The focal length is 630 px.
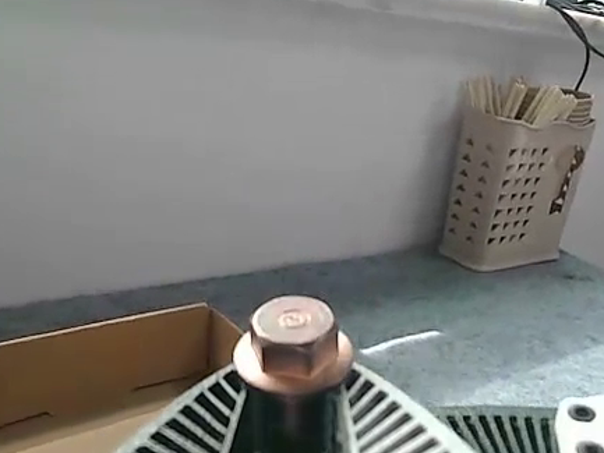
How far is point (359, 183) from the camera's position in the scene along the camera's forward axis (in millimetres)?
613

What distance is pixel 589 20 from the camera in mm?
657

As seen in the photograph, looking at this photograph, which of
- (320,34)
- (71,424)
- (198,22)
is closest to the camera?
(71,424)

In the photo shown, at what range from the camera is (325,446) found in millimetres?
121

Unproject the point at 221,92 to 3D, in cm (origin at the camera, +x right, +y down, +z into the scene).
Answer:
(-6.3, -10.4, 50.0)

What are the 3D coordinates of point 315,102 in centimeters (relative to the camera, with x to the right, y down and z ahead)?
(1.2, -10.7, 55.1)

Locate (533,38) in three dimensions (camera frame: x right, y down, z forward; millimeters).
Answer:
(240, -194, 664)

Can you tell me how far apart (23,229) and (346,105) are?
286 mm

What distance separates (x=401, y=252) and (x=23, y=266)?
37.1cm

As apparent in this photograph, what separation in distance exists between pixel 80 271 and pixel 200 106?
0.517 feet

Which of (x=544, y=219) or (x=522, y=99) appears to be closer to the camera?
(x=522, y=99)

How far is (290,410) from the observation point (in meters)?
0.116

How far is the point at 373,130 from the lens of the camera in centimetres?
59.7

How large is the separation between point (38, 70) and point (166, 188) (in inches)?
4.96

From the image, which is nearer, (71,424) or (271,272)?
(71,424)

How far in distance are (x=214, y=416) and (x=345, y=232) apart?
1.708 ft

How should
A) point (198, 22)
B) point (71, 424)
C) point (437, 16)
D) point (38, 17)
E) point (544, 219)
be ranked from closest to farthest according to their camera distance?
point (71, 424) → point (38, 17) → point (198, 22) → point (437, 16) → point (544, 219)

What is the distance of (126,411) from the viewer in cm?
36.6

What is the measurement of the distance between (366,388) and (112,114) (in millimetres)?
392

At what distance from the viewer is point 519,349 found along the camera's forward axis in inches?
19.80

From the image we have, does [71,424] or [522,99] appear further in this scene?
[522,99]

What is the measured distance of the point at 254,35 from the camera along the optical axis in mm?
496

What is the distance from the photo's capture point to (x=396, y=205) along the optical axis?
0.652m
